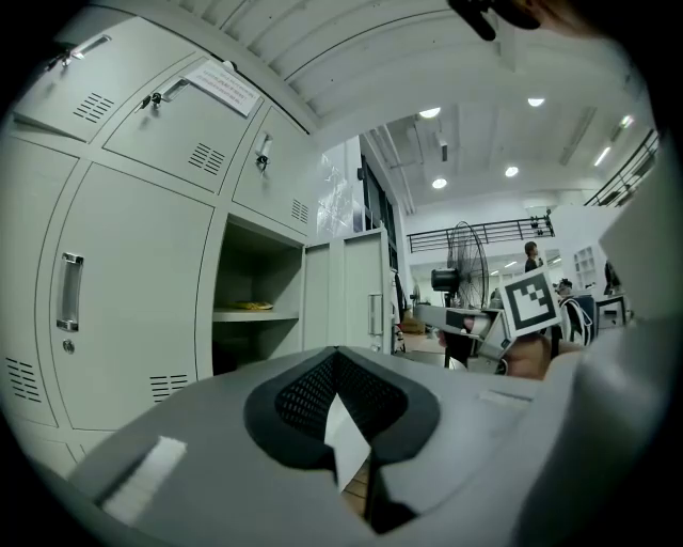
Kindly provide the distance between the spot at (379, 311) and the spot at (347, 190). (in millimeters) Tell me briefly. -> approx 863 millimeters
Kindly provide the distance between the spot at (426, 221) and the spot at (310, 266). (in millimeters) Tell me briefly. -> approx 6217 millimeters
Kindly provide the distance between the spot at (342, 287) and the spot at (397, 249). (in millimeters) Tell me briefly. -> approx 5226 millimeters
